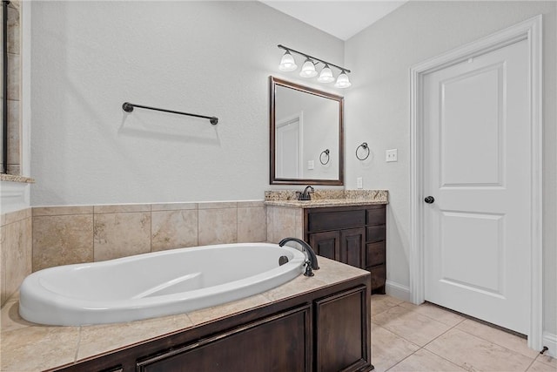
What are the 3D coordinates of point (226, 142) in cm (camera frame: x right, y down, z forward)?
(-42, -35, 216)

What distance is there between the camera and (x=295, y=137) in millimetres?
2562

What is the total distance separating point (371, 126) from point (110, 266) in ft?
7.93

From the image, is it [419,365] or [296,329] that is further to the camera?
[419,365]

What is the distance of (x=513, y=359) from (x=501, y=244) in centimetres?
70

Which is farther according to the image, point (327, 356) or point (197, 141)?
point (197, 141)

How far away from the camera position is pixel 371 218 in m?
2.39

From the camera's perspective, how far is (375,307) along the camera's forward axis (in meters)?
2.23

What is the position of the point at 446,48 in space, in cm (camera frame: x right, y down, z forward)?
(132, -108, 211)

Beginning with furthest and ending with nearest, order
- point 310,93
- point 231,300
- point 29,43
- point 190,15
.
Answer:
point 310,93 > point 190,15 > point 29,43 > point 231,300

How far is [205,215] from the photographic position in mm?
2029

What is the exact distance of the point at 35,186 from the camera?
151cm

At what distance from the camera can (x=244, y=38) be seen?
2277 millimetres

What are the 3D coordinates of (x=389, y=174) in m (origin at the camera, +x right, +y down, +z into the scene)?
(1.03, -0.10, 2.49)

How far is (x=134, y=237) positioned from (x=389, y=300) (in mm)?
2120

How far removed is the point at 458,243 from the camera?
2100 millimetres

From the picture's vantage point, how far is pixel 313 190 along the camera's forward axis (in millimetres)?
2607

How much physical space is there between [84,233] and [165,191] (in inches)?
20.6

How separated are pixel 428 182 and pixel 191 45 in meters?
2.20

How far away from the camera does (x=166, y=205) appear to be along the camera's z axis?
6.15 ft

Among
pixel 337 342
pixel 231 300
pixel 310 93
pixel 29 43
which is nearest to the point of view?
pixel 231 300

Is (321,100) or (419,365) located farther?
(321,100)

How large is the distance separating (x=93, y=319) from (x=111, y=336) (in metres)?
0.12
